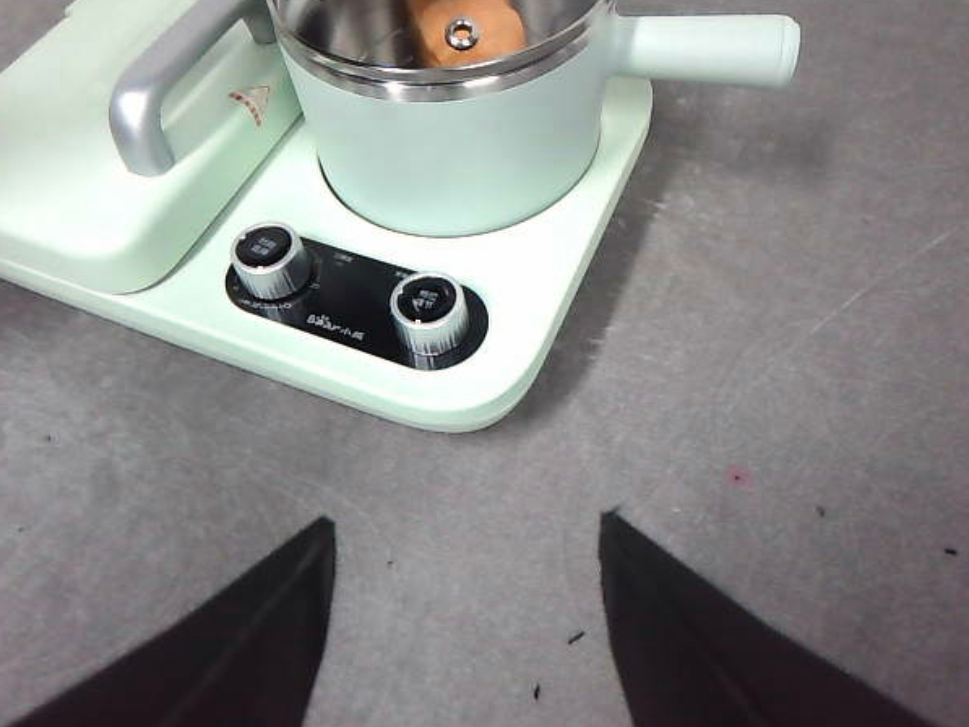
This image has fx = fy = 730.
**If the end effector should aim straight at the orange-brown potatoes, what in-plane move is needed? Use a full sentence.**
Relative to where the gripper currently aims, the orange-brown potatoes lies 0.7 cm left and 9.9 cm up.

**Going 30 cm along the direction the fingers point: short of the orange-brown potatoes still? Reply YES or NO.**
NO

